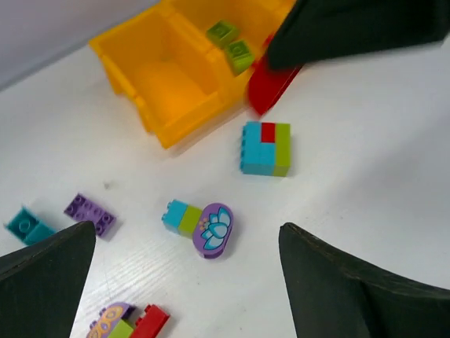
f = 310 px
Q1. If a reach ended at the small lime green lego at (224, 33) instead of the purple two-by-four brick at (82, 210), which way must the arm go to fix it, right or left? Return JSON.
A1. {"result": "left"}

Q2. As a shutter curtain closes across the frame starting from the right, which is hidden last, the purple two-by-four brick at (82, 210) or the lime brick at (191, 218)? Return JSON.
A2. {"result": "the purple two-by-four brick"}

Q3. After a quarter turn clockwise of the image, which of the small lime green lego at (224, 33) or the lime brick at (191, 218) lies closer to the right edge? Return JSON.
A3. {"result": "the small lime green lego"}

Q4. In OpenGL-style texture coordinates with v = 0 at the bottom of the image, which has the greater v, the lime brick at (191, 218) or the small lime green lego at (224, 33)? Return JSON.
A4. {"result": "the small lime green lego"}

